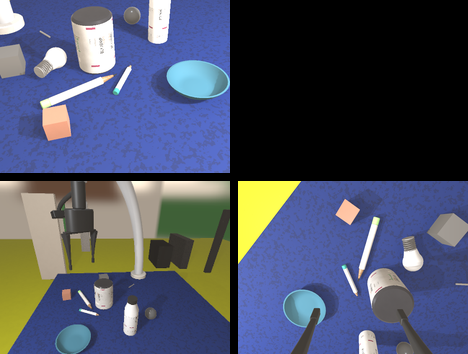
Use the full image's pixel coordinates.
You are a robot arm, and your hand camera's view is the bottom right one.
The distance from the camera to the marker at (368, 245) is 32.9 cm.
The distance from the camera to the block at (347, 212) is 29.1 cm.
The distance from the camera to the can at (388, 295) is 25.6 cm.
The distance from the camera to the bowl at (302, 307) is 38.6 cm.
